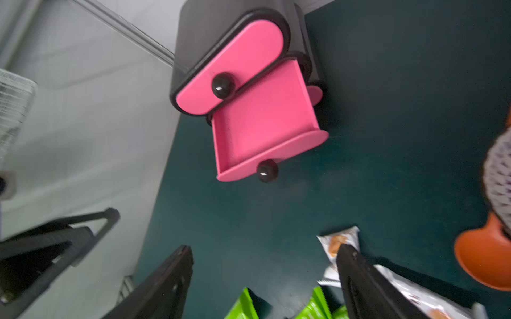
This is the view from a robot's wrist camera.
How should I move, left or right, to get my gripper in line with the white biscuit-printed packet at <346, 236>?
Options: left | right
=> right
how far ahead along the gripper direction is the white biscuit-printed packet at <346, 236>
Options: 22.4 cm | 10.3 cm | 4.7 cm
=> 10.3 cm
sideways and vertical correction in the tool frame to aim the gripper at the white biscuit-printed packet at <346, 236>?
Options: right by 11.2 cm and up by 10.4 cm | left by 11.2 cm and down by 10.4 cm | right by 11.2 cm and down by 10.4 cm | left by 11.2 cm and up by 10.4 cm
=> right by 11.2 cm and down by 10.4 cm
